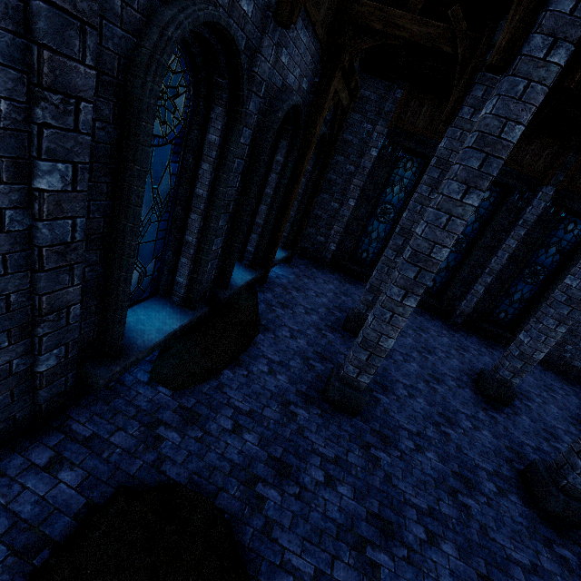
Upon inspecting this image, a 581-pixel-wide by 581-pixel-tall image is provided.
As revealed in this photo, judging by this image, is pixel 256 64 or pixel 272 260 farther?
pixel 272 260

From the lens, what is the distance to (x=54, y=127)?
85.9 inches

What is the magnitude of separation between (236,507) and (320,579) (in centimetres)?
114

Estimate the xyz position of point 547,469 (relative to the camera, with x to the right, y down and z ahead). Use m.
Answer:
(4.57, 3.18, 5.16)

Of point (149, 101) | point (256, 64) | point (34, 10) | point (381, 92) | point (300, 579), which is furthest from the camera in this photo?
point (381, 92)

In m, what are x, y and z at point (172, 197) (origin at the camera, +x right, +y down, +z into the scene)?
(-1.84, -1.45, 4.51)

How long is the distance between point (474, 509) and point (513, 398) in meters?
4.17

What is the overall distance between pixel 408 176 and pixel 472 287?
501cm

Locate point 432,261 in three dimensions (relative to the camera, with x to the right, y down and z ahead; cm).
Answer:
(207, -42, 423)

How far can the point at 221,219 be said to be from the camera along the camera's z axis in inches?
209

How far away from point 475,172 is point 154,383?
5.45 metres

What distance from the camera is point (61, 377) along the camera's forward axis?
11.0 feet

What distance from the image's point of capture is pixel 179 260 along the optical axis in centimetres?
512

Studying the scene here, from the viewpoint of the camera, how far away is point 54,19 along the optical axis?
1.91 m

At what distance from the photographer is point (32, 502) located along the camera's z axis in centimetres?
283

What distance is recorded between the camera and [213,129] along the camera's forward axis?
13.6 ft

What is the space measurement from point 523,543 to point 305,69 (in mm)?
9060

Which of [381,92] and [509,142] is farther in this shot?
[381,92]

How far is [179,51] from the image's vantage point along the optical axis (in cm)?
347

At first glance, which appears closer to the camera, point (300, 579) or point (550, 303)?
point (300, 579)

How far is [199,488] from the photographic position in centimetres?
344

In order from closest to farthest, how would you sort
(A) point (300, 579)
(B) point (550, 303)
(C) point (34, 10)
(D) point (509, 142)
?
(C) point (34, 10)
(A) point (300, 579)
(D) point (509, 142)
(B) point (550, 303)

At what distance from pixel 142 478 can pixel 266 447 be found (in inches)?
64.0
